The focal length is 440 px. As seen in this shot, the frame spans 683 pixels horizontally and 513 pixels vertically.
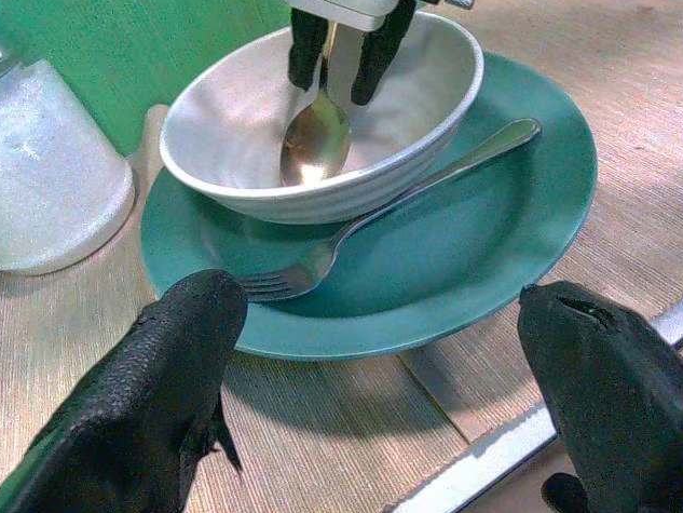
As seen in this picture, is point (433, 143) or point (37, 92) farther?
point (37, 92)

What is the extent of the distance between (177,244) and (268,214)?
0.225ft

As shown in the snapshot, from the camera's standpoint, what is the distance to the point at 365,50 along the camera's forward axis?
0.710ft

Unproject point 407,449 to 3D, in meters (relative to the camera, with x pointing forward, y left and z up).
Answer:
(0.149, -0.022, -0.066)

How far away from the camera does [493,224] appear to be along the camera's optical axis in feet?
0.62

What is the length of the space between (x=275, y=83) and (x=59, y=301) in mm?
175

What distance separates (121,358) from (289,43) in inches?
9.38

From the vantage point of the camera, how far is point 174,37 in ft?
1.02

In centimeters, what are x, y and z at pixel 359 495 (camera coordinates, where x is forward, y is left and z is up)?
(14.4, -0.6, -7.9)

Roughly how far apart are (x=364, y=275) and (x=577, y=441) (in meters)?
0.12

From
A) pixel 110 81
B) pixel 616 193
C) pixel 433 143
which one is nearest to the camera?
pixel 433 143

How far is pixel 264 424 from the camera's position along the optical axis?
16.7 centimetres

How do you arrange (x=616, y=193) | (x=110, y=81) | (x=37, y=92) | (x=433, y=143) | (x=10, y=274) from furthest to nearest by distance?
(x=110, y=81) > (x=10, y=274) > (x=37, y=92) > (x=616, y=193) > (x=433, y=143)

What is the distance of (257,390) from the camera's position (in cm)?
17.6

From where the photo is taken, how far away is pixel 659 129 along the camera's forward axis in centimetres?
21.6

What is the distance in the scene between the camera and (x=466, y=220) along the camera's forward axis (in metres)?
0.20

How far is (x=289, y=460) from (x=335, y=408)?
0.02 metres

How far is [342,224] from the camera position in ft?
0.69

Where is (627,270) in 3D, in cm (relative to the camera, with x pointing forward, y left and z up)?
(16.9, -11.1, -0.5)

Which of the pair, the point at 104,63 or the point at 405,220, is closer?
the point at 405,220

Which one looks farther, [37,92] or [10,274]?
[10,274]

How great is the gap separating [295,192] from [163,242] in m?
0.10

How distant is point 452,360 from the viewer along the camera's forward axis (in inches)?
6.45
